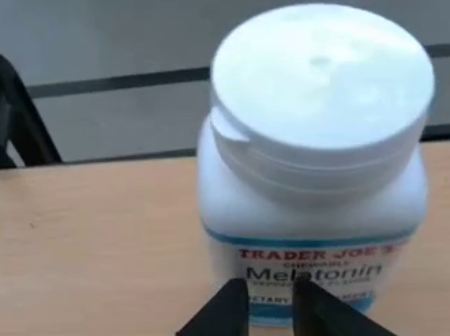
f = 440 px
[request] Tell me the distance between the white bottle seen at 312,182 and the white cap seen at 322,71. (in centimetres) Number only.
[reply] 1.9
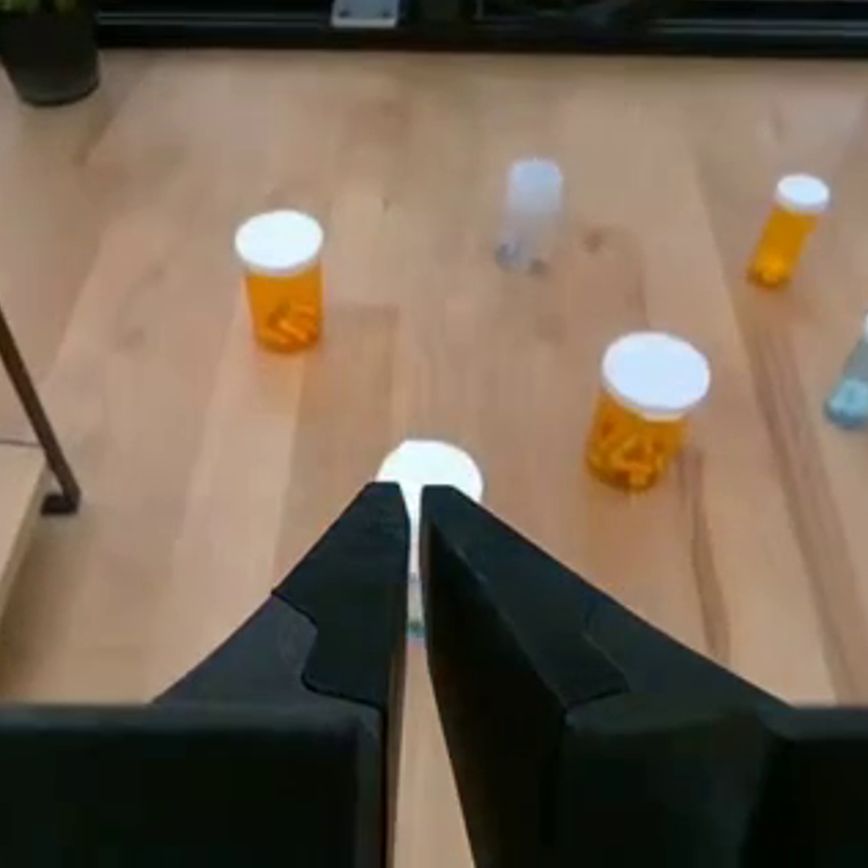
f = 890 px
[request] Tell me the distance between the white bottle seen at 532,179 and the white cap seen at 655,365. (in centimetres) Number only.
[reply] 14.6
